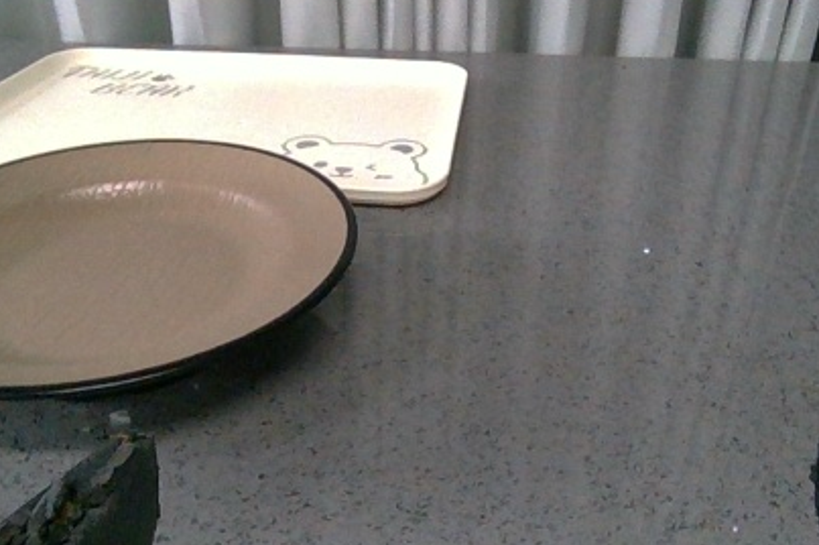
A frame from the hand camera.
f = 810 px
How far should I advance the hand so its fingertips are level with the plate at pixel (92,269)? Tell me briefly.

Something like 26.1 centimetres.

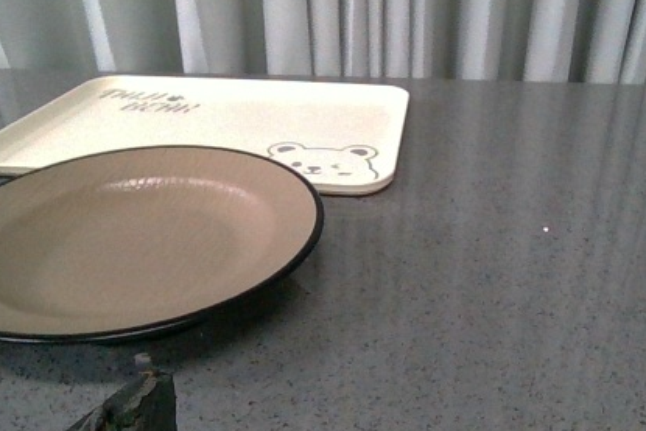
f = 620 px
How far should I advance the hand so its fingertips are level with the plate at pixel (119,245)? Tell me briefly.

Something like 26.0 centimetres.

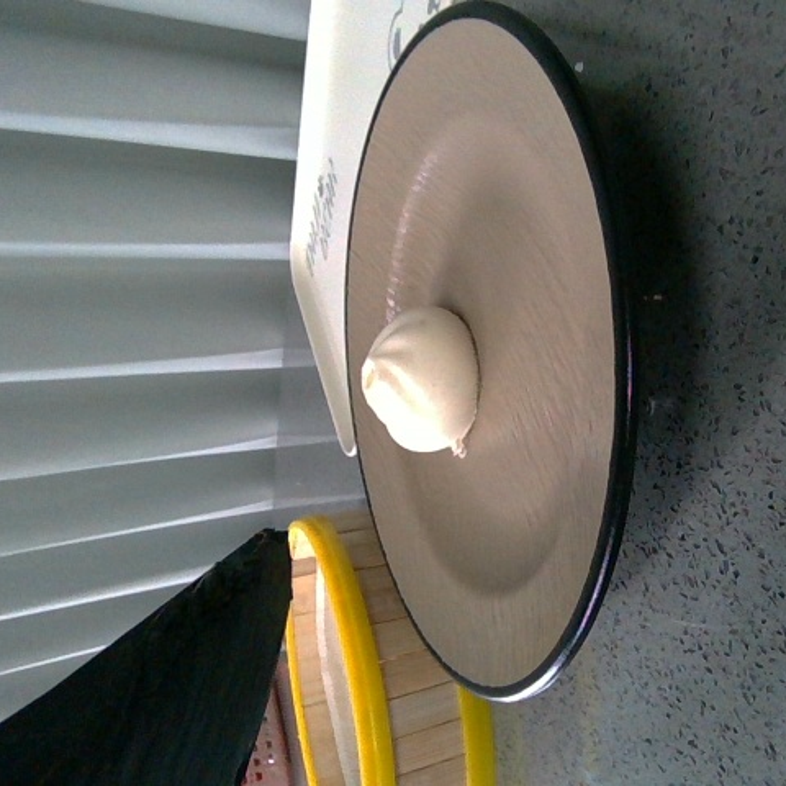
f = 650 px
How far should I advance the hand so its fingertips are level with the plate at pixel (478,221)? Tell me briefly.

Something like 16.7 centimetres.

